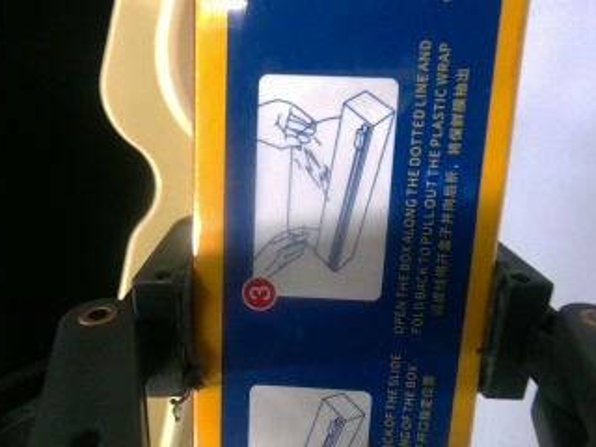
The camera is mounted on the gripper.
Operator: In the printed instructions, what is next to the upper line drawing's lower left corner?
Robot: A red circle with a white number 3 is next to that corner of the drawing.
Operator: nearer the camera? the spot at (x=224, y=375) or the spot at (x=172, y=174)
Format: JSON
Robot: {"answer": "spot at (x=224, y=375)"}
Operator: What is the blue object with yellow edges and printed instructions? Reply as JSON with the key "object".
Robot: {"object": "plastic wrap box"}
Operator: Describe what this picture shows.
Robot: A blue plastic wrap box with yellow edges and printed instructions is seen up close between two black gripper fingers, with a cream-coloured object and a dark area to the left and a pale surface to the right.
